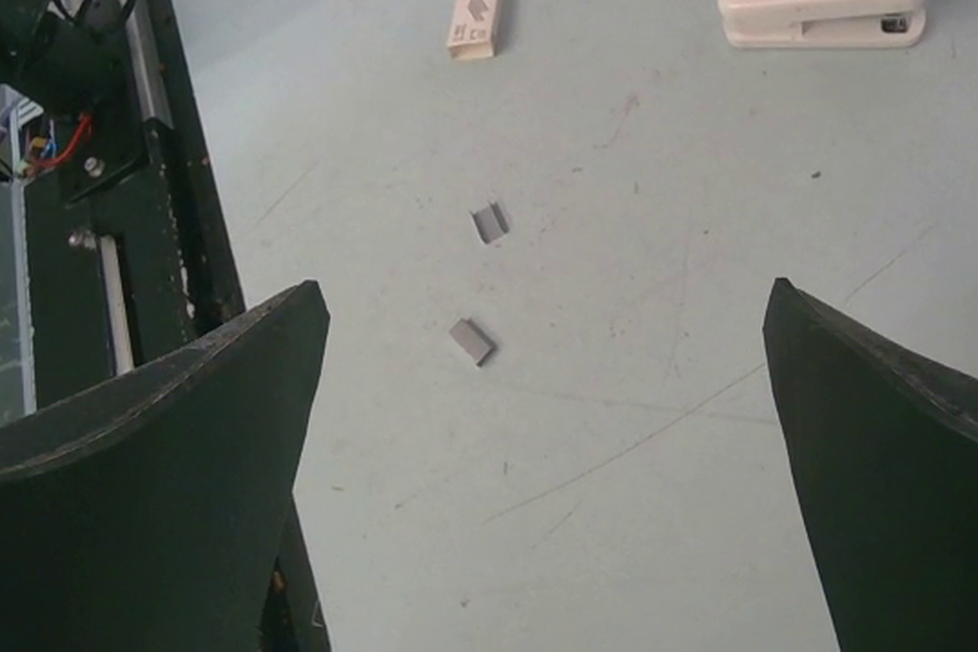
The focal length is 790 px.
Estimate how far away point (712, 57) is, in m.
0.457
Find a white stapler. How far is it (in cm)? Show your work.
Position in the image: (835, 2)
Endpoints: (719, 0), (924, 0)
Apparent span = 924 - 719 = 205 px
Physical span: about 10.3 cm
Distance = focal length * physical span / apparent span = 790 * 10.3 / 205 = 39.7 cm
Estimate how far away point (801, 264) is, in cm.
38.8
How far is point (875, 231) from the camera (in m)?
0.384
